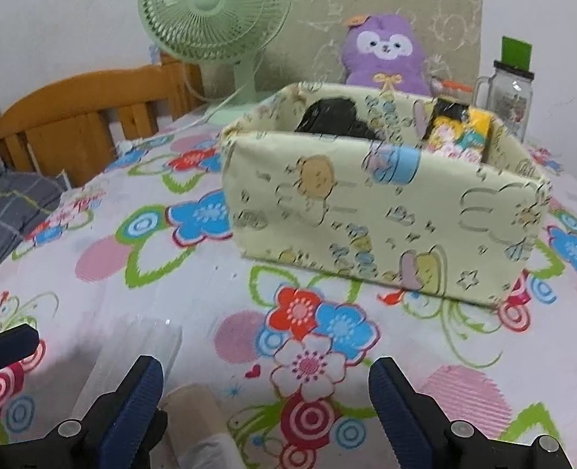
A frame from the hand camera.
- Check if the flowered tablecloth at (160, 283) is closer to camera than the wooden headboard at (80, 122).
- Yes.
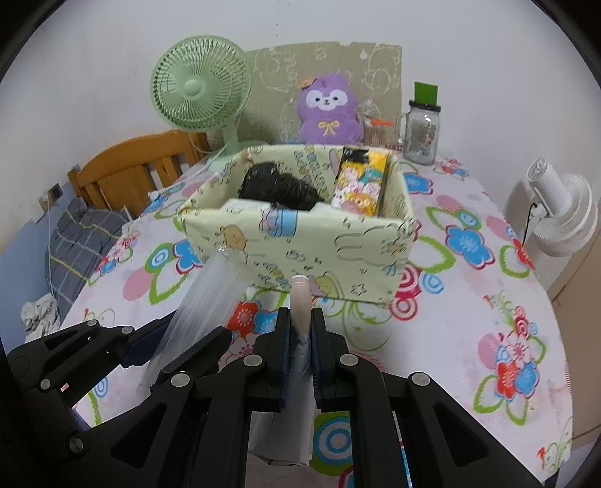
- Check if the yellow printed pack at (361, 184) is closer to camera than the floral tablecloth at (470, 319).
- No.
